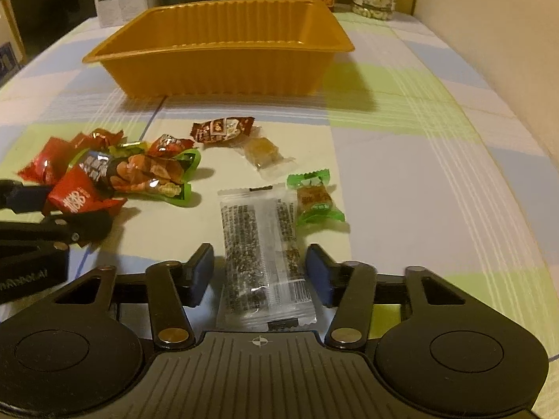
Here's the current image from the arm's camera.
I want to know how far the brown packet at column 221, row 130 is from the camera.
(1) 0.40 meters
(2) 0.23 meters
(3) 0.68 meters
2

I want to know how far the green-wrapped sweet at column 315, row 199 is from the camera.
(1) 0.18 meters
(2) 0.40 meters
1

Do you know how wide the brown packet at column 221, row 130 is in metres?
0.02 meters

